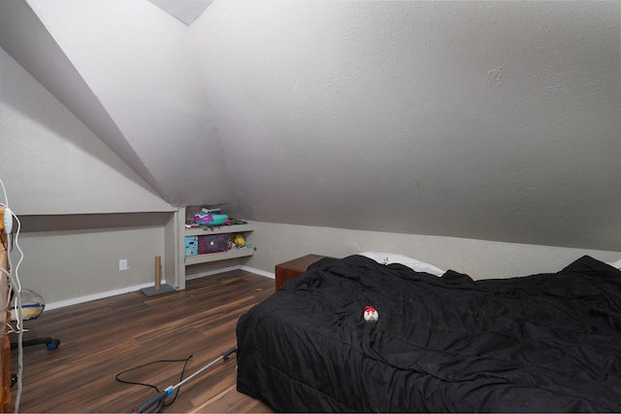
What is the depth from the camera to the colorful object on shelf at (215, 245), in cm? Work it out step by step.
Edge pixels: (197, 245), (229, 243)
True size across the view ≈ 38.6 cm
Size in the image = sqrt((229 - 197)^2 + (245 - 243)^2) = 32 px
Focal length ≈ 270 px
Depth = focal length * true size / size in the image = 270 * 38.6 / 32 = 325.7 cm
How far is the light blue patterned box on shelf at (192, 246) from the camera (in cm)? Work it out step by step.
Edge pixels: (191, 236), (191, 256)
True size across the view ≈ 23.2 cm
Size in the image = 256 - 236 = 20 px
Depth = focal length * true size / size in the image = 270 * 23.2 / 20 = 313.2 cm
